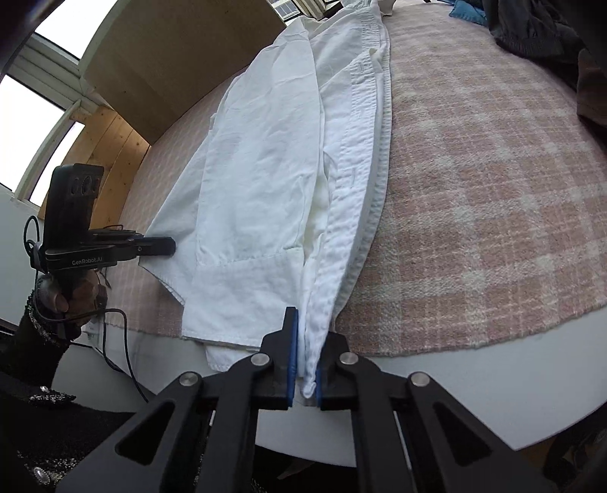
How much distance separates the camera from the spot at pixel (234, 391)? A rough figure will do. About 6 cm.
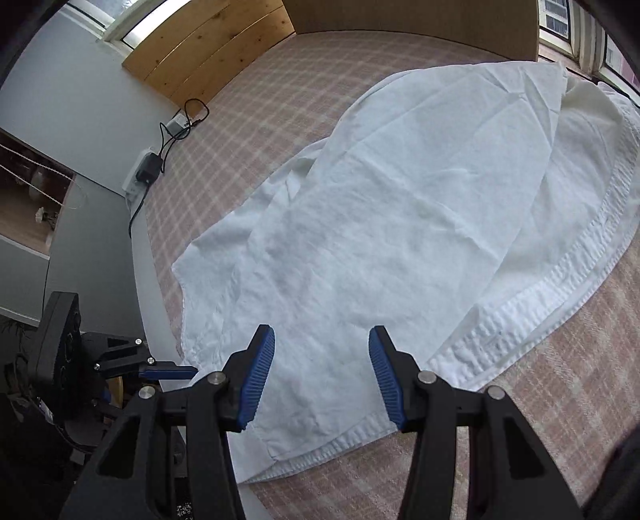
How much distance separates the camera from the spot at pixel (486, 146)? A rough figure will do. About 16 cm.
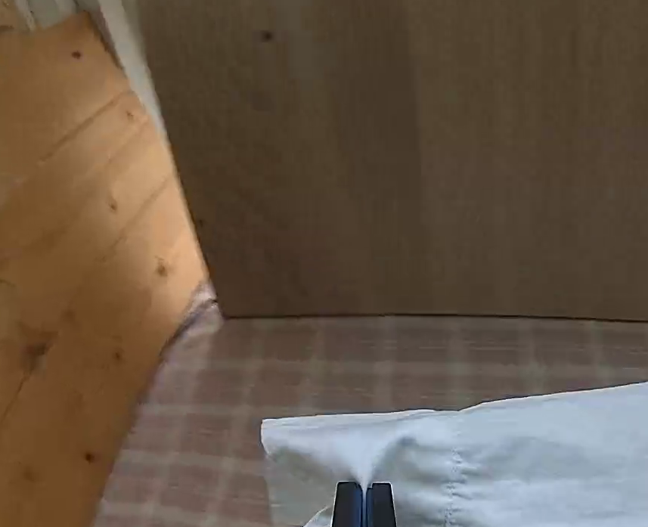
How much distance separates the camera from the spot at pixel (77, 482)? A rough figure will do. About 28 cm.
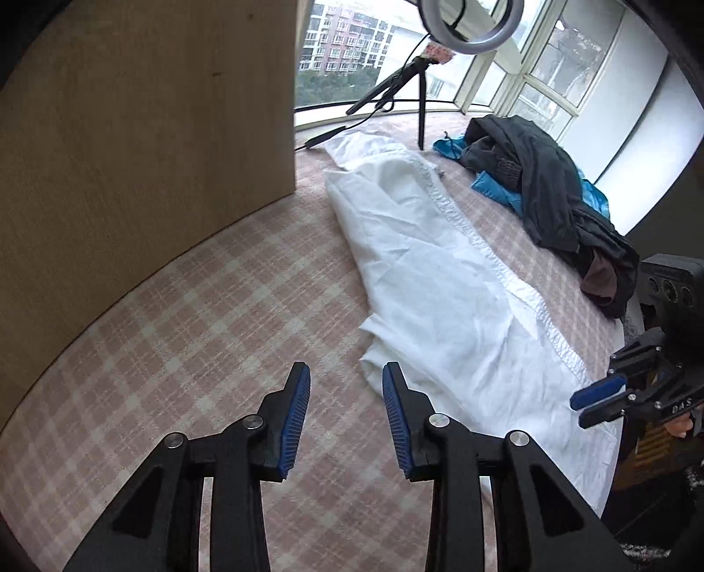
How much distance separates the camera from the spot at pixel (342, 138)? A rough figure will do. About 38 cm.
